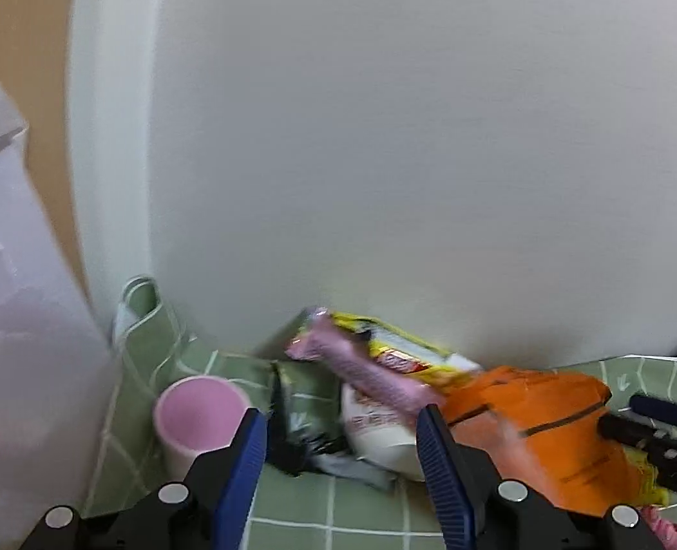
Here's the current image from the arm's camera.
Looking at this photo, what's the depth of the spot at pixel 61,529? Report lengths in millimetres. -> 54 millimeters
Check whether the spot at pixel 420,527 lies at a greater depth than the spot at pixel 221,424. Reply YES or NO. -> YES
Please estimate how far the spot at pixel 138,303 lies from the spot at pixel 58,232. Report lengths in millimetres. -> 63 millimeters
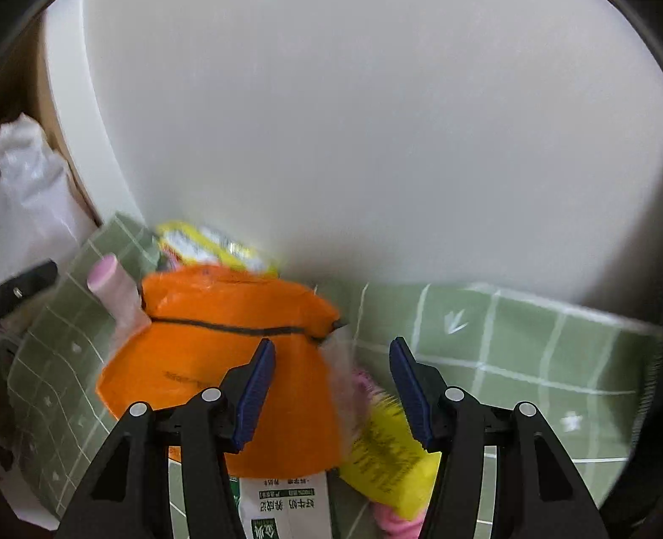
Looking at this photo, what's the depth of the spot at pixel 216,249? Report lengths in millimetres. -> 218 millimeters
Check whether the spot at pixel 231,202 lies at a greater depth than the spot at pixel 161,393. Reply YES or NO. -> YES
Please estimate how far the spot at pixel 231,202 lies from the spot at pixel 498,344. Report lengths in millimetres. -> 213 millimeters
